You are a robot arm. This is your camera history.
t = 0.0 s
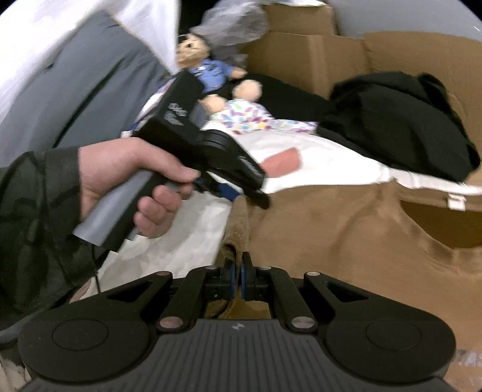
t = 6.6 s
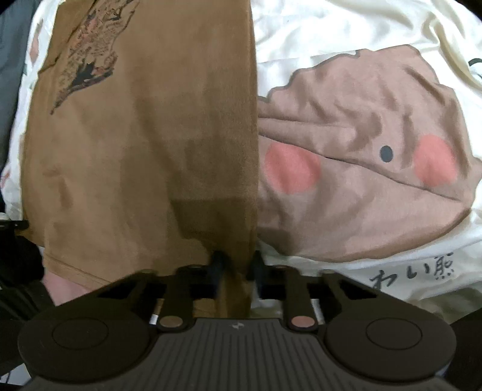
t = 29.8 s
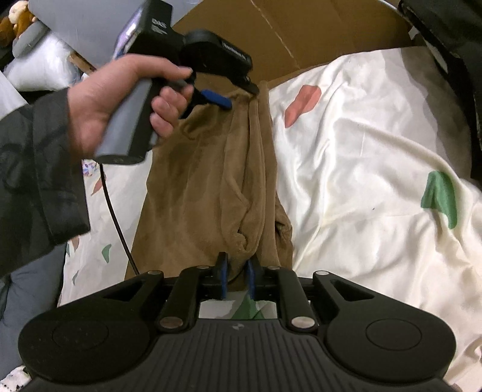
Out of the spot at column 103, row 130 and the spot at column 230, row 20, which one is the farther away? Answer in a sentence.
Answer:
Of the pair the spot at column 103, row 130 and the spot at column 230, row 20, the one farther out is the spot at column 230, row 20.
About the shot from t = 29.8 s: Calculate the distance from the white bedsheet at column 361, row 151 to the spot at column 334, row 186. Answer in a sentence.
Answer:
The estimated distance from the spot at column 334, row 186 to the white bedsheet at column 361, row 151 is 1.9 inches.
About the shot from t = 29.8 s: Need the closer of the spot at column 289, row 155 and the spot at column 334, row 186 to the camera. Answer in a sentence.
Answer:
Out of the spot at column 289, row 155 and the spot at column 334, row 186, closest to the camera is the spot at column 334, row 186.
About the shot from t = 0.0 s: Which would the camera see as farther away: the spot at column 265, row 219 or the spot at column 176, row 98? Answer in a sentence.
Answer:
Of the spot at column 265, row 219 and the spot at column 176, row 98, the more distant from the viewpoint is the spot at column 265, row 219.
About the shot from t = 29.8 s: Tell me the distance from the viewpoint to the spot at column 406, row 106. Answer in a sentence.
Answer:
The camera is separated from the spot at column 406, row 106 by 7.1 inches.
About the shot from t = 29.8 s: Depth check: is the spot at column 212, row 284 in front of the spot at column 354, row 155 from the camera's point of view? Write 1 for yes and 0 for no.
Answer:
1
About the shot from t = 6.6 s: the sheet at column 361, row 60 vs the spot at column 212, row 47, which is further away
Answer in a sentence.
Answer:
Of the two, the sheet at column 361, row 60 and the spot at column 212, row 47, the farther is the spot at column 212, row 47.
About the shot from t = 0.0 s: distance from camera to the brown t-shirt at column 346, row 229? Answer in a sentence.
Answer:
From where the picture was taken, the brown t-shirt at column 346, row 229 is about 9.4 inches away.
